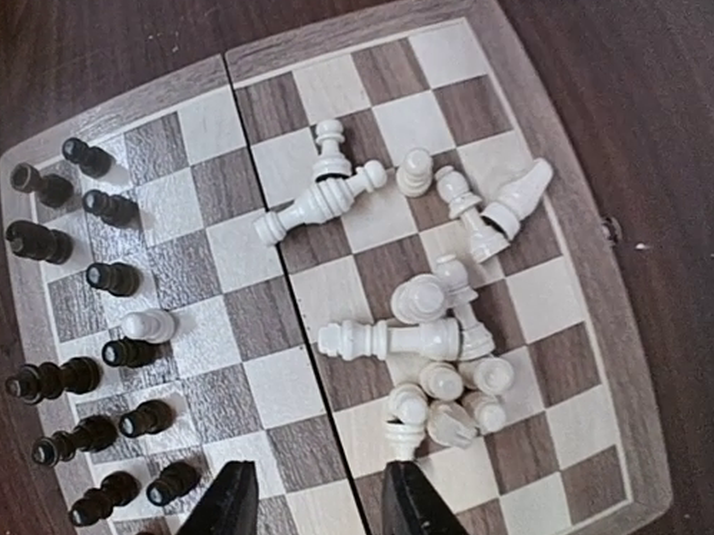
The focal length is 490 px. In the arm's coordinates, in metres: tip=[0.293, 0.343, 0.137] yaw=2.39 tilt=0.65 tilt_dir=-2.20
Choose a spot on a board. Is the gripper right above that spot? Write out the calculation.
Board: at (211, 143)
Going straight down, the gripper lands at: (342, 413)
Error right in the image ~ -0.057 m
Error up in the image ~ 0.120 m
Image right, in the arm's axes = (cos(yaw), sin(yaw)) = (cos(2.39), sin(2.39)) = (-0.731, 0.683)
Image up, in the arm's axes = (-sin(yaw), cos(yaw)) = (-0.683, -0.731)
Move = error right * image right + error up * image up = -0.057 * (-0.731, 0.683) + 0.120 * (-0.683, -0.731) = (-0.040, -0.127) m
Goal = tip + move = (0.293, 0.343) + (-0.040, -0.127) = (0.253, 0.216) m
Distance to move = sqrt((-0.040)**2 + (-0.127)**2) = 0.133 m
Lined up (within 0.02 m)? 0.133 >= 0.02, so no
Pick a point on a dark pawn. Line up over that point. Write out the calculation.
Dark pawn: at (119, 491)
Going straight down, the gripper lands at: (342, 413)
Error right in the image ~ -0.098 m
Error up in the image ~ -0.040 m
Image right, in the arm's axes = (cos(yaw), sin(yaw)) = (cos(2.39), sin(2.39)) = (-0.731, 0.683)
Image up, in the arm's axes = (-sin(yaw), cos(yaw)) = (-0.683, -0.731)
Move = error right * image right + error up * image up = -0.098 * (-0.731, 0.683) + (-0.040) * (-0.683, -0.731) = (0.099, -0.038) m
Goal = tip + move = (0.293, 0.343) + (0.099, -0.038) = (0.392, 0.305) m
Distance to move = sqrt(0.099**2 + (-0.038)**2) = 0.106 m
Lined up before moving (within 0.02 m)? 0.106 >= 0.02, so no
